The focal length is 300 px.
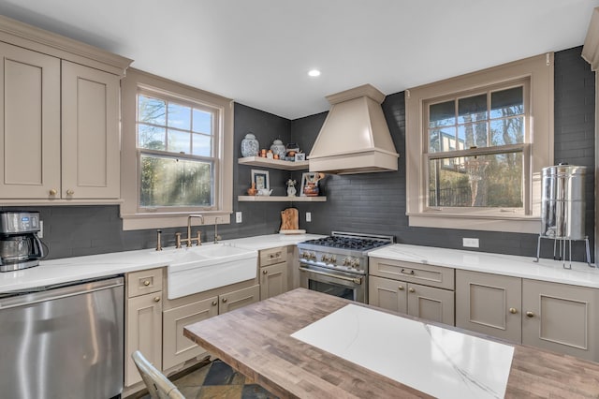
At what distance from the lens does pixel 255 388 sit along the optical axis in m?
2.24

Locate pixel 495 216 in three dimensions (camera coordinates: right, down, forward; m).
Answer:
(1.72, 0.15, 2.62)

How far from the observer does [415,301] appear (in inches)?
97.6

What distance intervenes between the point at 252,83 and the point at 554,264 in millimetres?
2975

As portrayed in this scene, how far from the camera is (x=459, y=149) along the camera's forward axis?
2.92 m

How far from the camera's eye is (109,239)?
8.27 feet

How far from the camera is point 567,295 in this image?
187 cm

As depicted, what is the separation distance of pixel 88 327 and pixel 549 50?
3.86 meters

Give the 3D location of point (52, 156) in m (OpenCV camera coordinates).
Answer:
(-1.66, -0.29, 2.00)

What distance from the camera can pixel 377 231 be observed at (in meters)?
3.39

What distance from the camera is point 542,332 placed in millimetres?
1958

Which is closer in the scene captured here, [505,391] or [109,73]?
[505,391]

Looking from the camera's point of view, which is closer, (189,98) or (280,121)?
(189,98)

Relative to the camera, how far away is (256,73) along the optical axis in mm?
2725

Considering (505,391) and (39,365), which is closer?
(505,391)

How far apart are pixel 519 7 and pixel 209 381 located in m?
3.33

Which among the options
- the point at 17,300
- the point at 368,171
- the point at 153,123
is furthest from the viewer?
the point at 368,171

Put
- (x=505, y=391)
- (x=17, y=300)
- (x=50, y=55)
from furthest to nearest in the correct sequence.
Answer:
(x=50, y=55) > (x=17, y=300) > (x=505, y=391)

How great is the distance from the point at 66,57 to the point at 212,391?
102 inches

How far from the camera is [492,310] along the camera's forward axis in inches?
84.0

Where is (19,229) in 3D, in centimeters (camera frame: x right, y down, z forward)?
(-177, 19, 188)

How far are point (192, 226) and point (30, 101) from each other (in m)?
1.59

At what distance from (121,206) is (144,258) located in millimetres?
552
